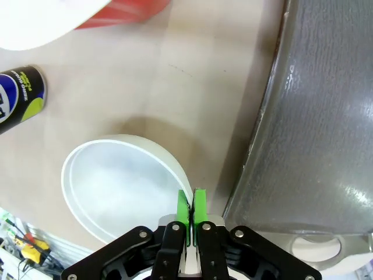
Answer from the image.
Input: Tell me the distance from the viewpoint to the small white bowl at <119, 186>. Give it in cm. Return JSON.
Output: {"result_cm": 17.7}
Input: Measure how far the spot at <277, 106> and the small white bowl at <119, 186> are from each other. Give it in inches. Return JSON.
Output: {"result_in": 5.8}
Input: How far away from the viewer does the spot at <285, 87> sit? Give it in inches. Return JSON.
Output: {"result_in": 5.7}
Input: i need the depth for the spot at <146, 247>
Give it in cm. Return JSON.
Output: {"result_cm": 9.1}
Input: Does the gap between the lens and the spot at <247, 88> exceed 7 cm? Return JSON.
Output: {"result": true}
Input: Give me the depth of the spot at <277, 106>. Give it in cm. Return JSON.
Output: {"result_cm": 15.3}
